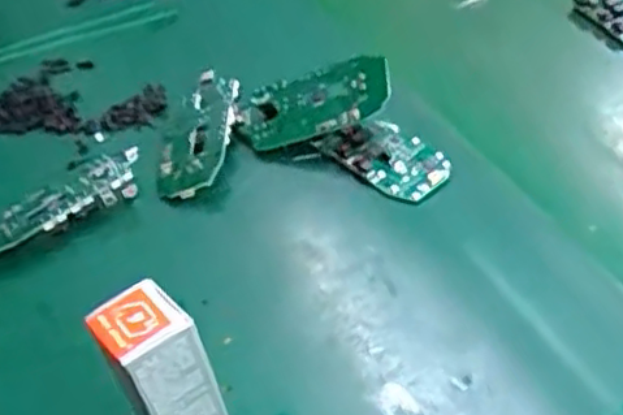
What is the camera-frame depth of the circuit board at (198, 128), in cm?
49.1
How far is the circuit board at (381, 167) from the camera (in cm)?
47.6
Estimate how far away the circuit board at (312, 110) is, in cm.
48.4
